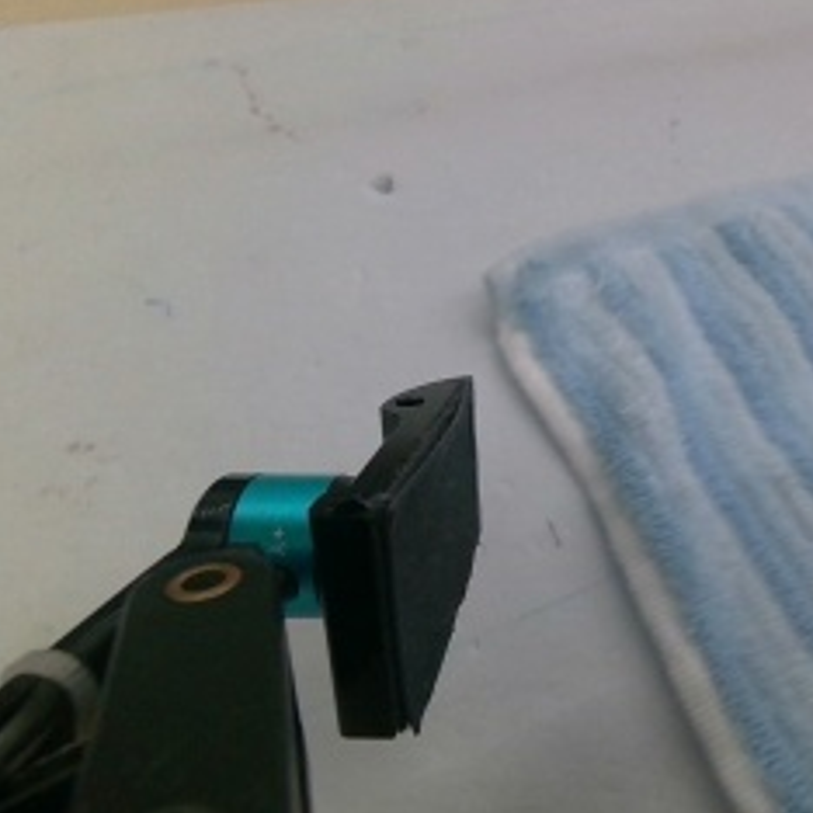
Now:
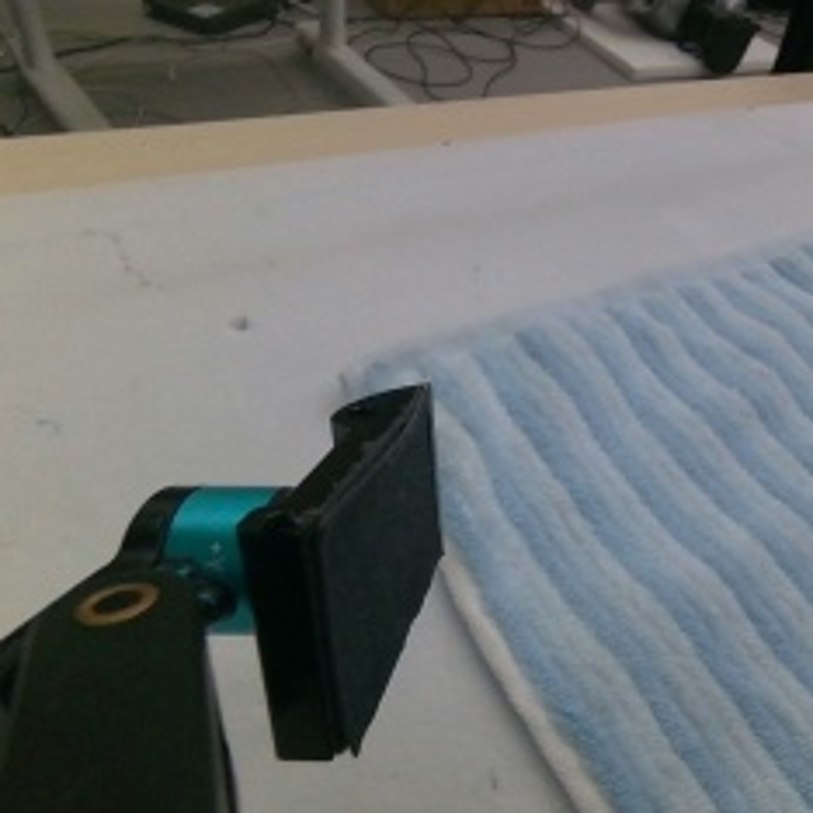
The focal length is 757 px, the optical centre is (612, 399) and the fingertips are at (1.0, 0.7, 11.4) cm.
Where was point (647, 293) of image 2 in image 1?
out of view
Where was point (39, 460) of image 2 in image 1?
[147, 350]
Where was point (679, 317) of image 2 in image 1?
out of view
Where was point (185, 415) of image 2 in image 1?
[314, 301]
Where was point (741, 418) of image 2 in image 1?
out of view
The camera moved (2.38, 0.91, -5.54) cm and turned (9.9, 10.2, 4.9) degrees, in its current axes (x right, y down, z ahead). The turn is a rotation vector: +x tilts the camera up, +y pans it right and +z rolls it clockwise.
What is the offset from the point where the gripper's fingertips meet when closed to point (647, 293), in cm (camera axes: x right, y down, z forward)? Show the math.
In image 1: out of view, so can't triangulate
Estimated depth ≈ 29.4 cm
Right of the camera = (x - centre x) * depth / focal length = (647 - 612) * 29.4 / 757 = 1.4 cm
Down from the camera = (y - centre y) * depth / focal length = (293 - 399) * 29.4 / 757 = -4.1 cm
Offset = (right, down, depth) - fingertips = (1.4, -4.1, 29.4) - (1.0, 0.7, 11.4) = (0.4, -4.8, 18.0) cm
Is that point where the fingertips would close? no
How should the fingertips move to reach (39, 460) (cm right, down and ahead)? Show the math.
In image 1: (147, 350)
Lens distortion: small
With the camera's turn undone = (147, 350) rotated by (-9.9, -10.2, -4.9) degrees = (-67, 536)
Shift in x = -67 - 39 = -106 px
Pixels from centre = -67 - 612 = -679 px
Depth = (focal length * move right - pixels from centre * move ahead) / shift = (757 * 2.38 - (-679) * (-5.54)) / (-106) = (1801.66 - 3761.66) / (-106) = -1960 / (-106) = 18.5 cm
Right of the camera ≈ -14.2 cm
Down from the camera ≈ 1.5 cm
Offset = (right, down, depth) - fingertips = (-14.2, 1.5, 18.5) - (1.0, 0.7, 11.4) = (-15.2, 0.8, 7.1) cm
Is that point where the fingertips would close? no
